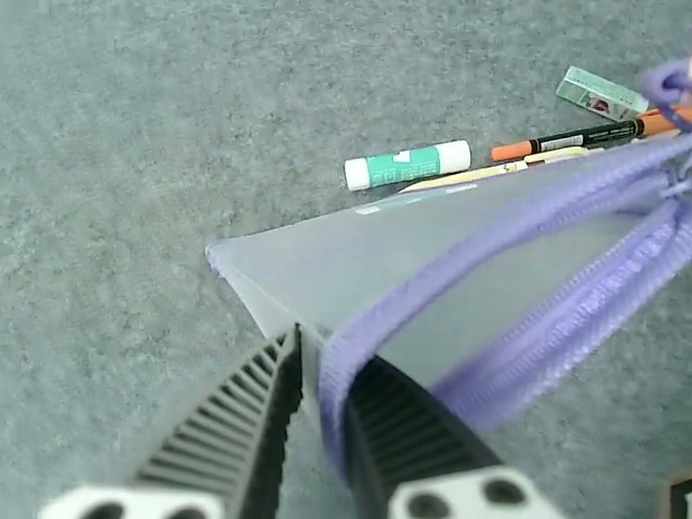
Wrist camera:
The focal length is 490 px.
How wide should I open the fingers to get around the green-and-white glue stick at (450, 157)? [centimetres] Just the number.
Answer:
2.0
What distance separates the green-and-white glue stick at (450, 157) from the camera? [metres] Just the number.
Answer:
0.319
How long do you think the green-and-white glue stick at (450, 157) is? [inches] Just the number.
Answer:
3.2
